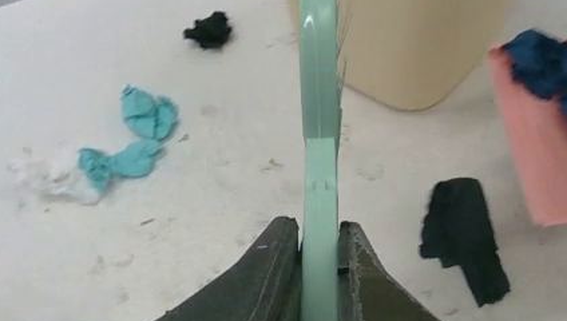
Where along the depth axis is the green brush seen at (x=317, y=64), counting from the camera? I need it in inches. 5.0 in.
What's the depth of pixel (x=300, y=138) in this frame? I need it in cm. 56.5 cm.
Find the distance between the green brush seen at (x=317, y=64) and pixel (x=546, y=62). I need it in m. 0.314 m.
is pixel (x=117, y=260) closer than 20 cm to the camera No.
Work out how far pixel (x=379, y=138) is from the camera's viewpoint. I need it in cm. 55.4 cm.
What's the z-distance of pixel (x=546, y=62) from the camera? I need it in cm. 38.4 cm.
